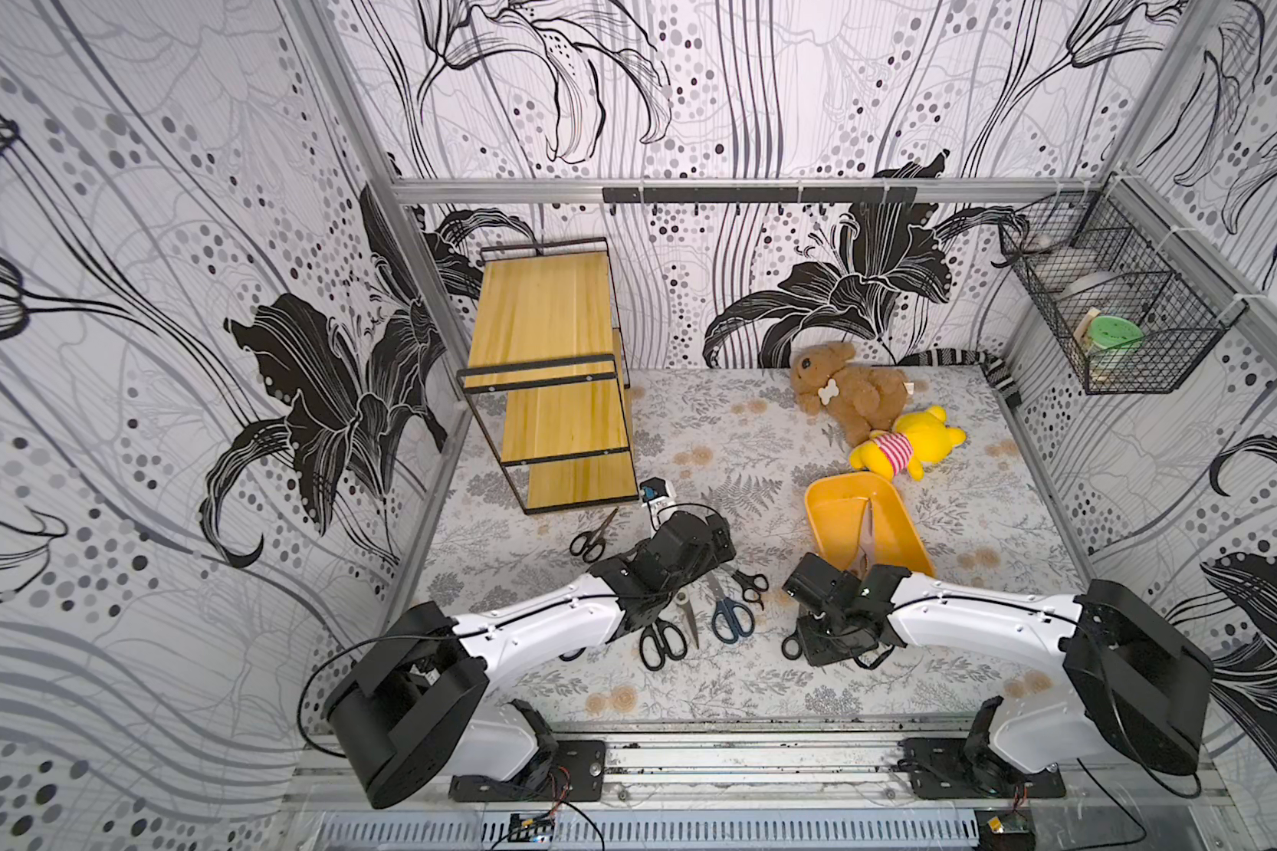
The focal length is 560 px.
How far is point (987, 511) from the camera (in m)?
1.012
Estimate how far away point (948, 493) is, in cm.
104.1
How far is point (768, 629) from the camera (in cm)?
87.9
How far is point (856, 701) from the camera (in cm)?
81.1
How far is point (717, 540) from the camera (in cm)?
68.0
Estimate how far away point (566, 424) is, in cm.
92.4
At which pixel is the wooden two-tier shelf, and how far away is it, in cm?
(552, 399), 95.7 cm
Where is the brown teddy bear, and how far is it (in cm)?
(863, 402), 103.4 cm
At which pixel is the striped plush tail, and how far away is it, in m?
(929, 356), 1.238 m
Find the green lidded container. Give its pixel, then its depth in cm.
(1107, 337), 79.8 cm
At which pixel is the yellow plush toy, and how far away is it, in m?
(913, 442), 1.030 m
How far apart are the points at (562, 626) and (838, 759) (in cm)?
46.9
